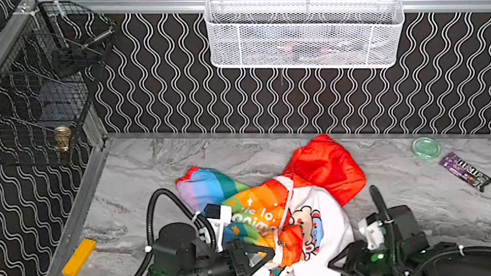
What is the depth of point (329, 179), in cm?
112.7
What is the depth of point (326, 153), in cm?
115.4
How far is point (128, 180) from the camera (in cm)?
113.3
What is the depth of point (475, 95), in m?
1.168
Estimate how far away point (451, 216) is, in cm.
106.3
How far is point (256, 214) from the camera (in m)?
0.995
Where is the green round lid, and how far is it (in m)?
(425, 147), 1.187 m
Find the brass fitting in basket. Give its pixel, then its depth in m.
(62, 134), 0.819 m
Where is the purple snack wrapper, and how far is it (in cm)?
(452, 162), 114.8 cm
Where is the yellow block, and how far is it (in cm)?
(82, 255), 98.7 cm
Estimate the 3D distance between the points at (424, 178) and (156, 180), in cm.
68.1
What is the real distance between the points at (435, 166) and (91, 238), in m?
0.860
